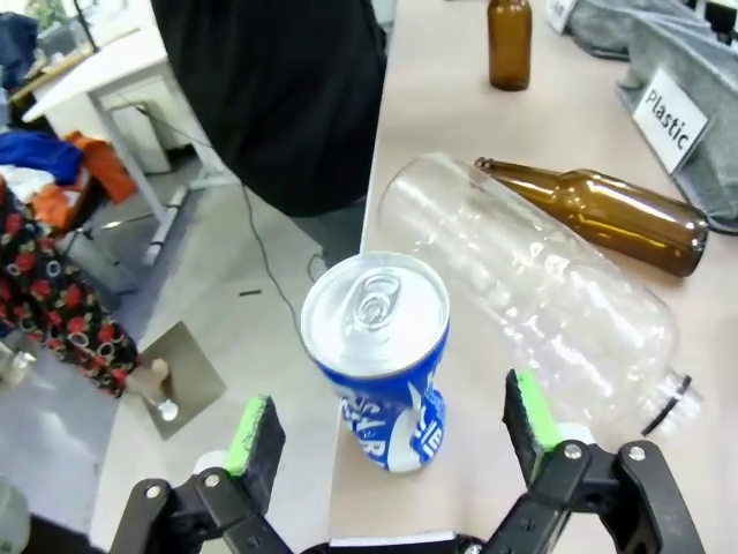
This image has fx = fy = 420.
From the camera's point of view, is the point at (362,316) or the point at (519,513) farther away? The point at (362,316).
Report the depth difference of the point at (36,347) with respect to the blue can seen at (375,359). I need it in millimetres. 1355mm.
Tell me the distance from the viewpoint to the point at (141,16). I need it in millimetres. 1336mm.
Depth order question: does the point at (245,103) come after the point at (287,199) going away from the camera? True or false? False.
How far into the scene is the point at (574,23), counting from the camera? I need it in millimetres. 523mm.
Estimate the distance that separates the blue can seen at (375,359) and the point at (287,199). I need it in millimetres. 518mm.
